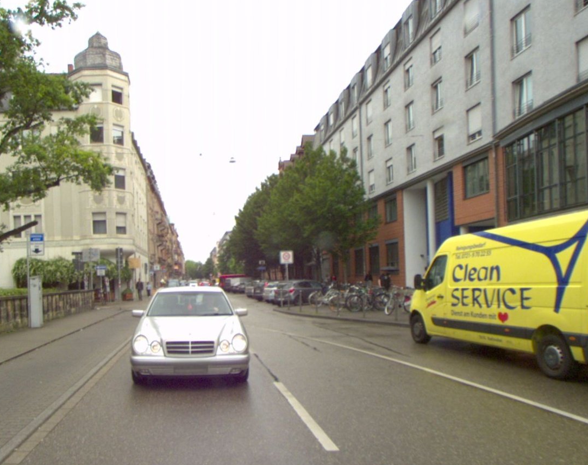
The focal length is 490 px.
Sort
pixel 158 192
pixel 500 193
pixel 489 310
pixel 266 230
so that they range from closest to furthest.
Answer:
pixel 489 310
pixel 500 193
pixel 266 230
pixel 158 192

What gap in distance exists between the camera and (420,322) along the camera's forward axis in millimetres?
12094

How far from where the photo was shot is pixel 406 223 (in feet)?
117

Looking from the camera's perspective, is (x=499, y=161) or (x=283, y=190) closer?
(x=499, y=161)

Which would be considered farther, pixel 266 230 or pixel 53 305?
pixel 266 230

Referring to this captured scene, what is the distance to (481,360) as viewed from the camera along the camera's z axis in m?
10.5

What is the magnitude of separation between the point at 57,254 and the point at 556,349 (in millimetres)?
37333

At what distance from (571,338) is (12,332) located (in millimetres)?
14073

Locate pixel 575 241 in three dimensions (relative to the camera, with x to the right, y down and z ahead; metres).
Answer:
(3.81, 0.18, 7.81)

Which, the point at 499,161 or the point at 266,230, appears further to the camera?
the point at 266,230

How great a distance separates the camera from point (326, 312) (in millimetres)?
21998

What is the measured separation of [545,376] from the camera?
8014 millimetres

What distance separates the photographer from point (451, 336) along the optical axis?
10.7m

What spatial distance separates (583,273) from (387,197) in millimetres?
31135

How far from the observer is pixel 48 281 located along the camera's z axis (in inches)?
1404

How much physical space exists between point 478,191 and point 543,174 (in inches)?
272

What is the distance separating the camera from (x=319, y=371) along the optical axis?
893 cm

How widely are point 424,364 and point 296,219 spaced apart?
92.9ft

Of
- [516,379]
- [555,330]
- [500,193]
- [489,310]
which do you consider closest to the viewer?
[555,330]

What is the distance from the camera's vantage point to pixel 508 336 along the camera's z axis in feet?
29.3

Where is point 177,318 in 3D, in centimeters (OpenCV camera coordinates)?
(-223, 161, 891)

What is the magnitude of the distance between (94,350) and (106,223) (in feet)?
96.1

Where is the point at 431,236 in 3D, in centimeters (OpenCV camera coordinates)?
(788, 39, 3229)
